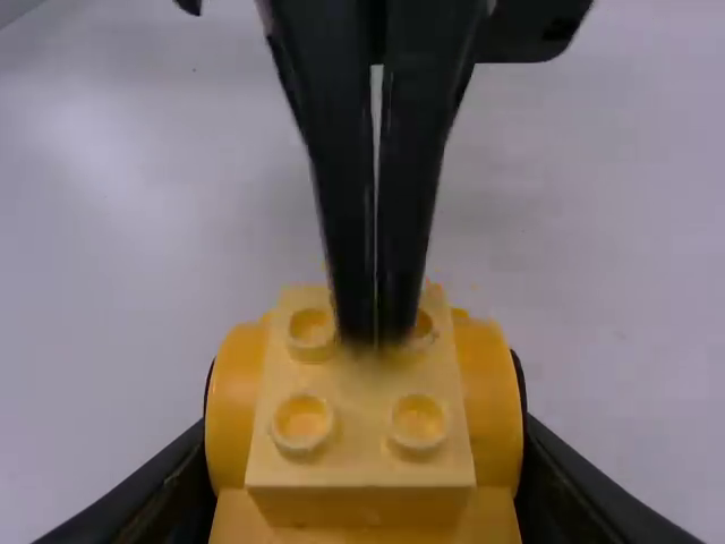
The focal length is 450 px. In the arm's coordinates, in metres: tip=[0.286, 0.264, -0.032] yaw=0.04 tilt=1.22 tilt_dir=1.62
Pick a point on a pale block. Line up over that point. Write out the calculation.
Pale block: pixel (360, 443)
Going straight down, the gripper lands at: (367, 440)
Gap right in the picture ~ -0.001 m
Gap up in the picture ~ -0.014 m
Picture right, in the arm's axes = (cos(yaw), sin(yaw)) = (cos(0.04), sin(0.04)) = (0.999, 0.040)
Picture up, in the arm's axes = (-sin(yaw), cos(yaw)) = (-0.040, 0.999)
Move = gap right * picture right + gap up * picture up = -0.001 * (0.999, 0.040) + (-0.014) * (-0.040, 0.999) = (0.000, -0.014) m
Target = tip + move = (0.286, 0.264) + (0.000, -0.014) = (0.286, 0.250) m
Distance to move = sqrt(0.000**2 + (-0.014)**2) = 0.014 m
Lined up already (within 0.02 m)? 0.014 < 0.02, so yes
